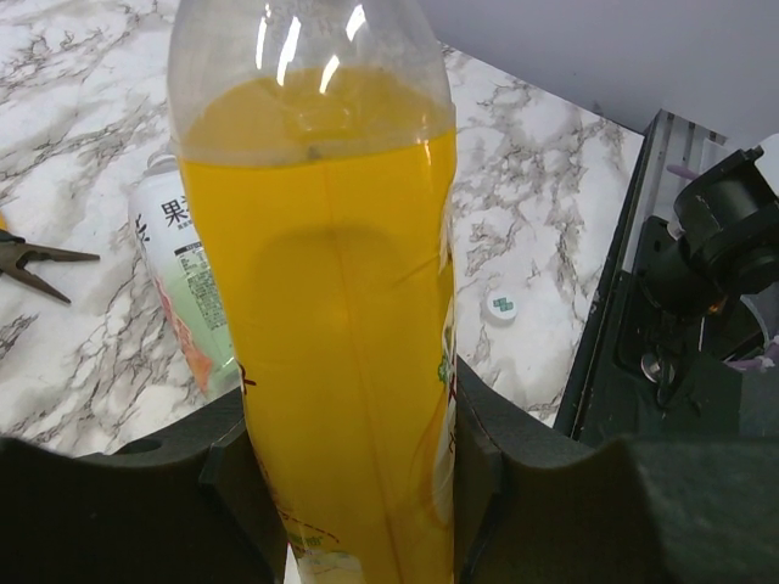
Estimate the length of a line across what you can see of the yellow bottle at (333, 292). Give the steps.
Real span ≈ 3.6 cm
Edges: (220, 292), (452, 292)
Span in the image = 452 - 220 = 232 px
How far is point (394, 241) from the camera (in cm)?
6.6
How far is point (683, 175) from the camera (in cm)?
57.0
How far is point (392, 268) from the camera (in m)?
0.07
